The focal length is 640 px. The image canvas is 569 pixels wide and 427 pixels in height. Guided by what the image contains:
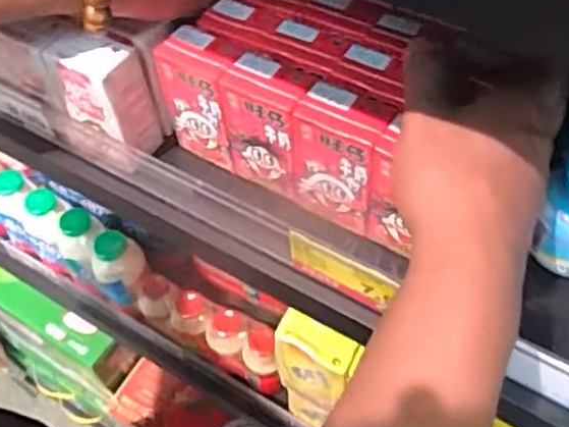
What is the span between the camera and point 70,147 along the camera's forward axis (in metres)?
0.451

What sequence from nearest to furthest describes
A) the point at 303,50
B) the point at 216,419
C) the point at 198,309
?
the point at 303,50 < the point at 198,309 < the point at 216,419

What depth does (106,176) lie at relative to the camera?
0.440 metres

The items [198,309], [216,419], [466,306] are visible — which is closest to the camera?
[466,306]

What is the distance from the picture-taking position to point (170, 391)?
941 millimetres

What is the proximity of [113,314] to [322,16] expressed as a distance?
1.545 feet

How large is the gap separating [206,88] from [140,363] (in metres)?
0.666

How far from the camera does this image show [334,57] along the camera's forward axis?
14.55 inches

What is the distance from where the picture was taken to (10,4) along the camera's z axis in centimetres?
33.5

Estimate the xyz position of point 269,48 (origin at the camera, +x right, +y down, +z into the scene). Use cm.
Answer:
(-0.9, -9.9, 38.0)

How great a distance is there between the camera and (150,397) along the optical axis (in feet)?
3.074

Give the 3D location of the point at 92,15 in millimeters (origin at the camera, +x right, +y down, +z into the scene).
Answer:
(-106, -109, 353)

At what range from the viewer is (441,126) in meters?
0.281

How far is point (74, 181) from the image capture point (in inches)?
17.94

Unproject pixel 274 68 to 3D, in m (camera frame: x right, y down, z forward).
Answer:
(-0.006, -0.084, 0.368)

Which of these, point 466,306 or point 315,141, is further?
point 315,141

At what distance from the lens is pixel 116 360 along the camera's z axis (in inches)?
35.59

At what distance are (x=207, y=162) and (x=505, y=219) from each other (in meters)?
0.239

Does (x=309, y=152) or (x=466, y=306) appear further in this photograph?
(x=309, y=152)

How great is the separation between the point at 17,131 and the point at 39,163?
29 mm

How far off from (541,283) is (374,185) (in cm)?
11.7

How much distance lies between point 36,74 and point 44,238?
1.140 feet

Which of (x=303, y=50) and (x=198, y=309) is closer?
(x=303, y=50)
